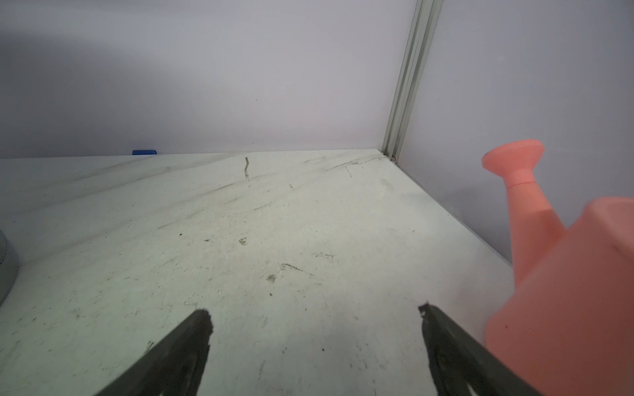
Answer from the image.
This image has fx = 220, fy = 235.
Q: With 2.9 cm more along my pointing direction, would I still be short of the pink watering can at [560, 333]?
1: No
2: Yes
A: 1: No
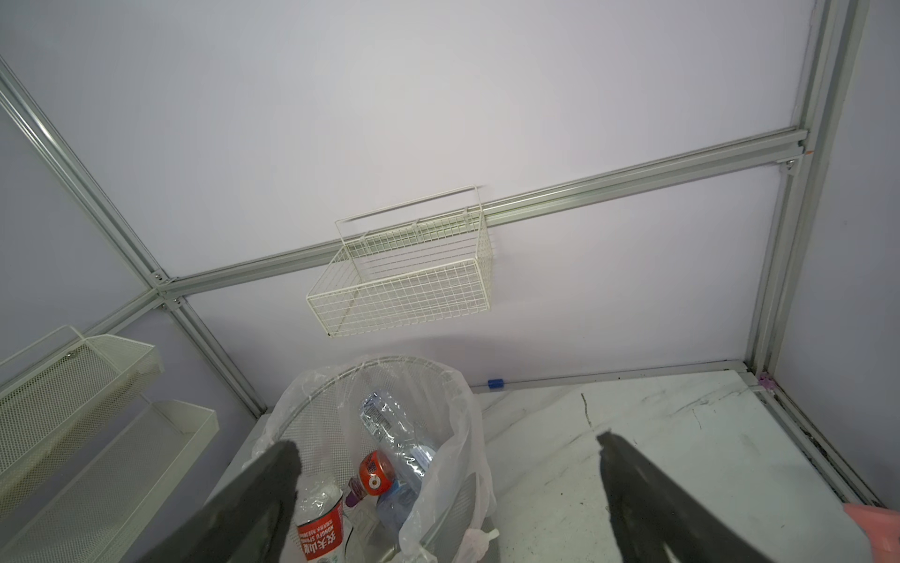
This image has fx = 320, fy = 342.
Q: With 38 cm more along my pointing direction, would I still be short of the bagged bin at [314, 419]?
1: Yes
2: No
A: 2: No
